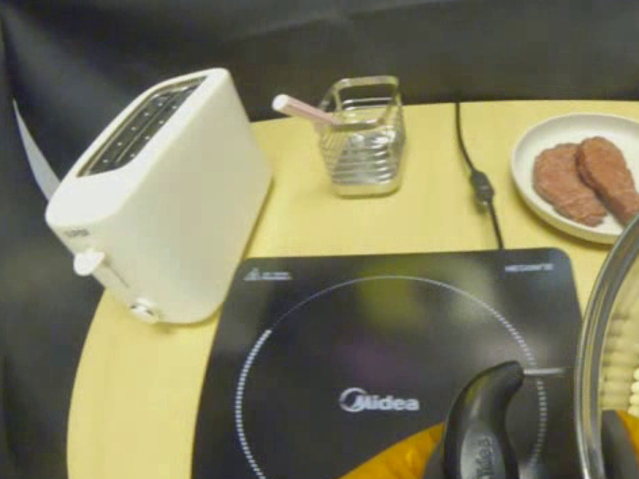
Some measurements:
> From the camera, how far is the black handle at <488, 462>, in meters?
~0.108 meters.
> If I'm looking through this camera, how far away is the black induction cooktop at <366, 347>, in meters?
~0.302 meters.
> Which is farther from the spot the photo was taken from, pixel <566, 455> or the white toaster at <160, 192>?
The white toaster at <160, 192>.
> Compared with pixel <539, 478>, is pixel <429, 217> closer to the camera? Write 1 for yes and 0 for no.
0
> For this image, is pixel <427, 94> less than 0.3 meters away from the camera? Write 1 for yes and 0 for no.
0
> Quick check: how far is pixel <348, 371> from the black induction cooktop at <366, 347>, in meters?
~0.024 meters.
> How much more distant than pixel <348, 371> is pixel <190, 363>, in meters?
~0.119 meters.
